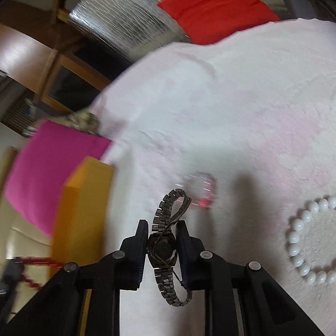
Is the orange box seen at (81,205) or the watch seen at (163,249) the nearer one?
watch
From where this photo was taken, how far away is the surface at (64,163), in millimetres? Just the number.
416
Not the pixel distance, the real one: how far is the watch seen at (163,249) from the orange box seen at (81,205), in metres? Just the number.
0.198
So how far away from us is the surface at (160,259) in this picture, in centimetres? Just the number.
9.9
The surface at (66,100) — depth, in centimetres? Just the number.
79.5
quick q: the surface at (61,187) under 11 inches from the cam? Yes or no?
No
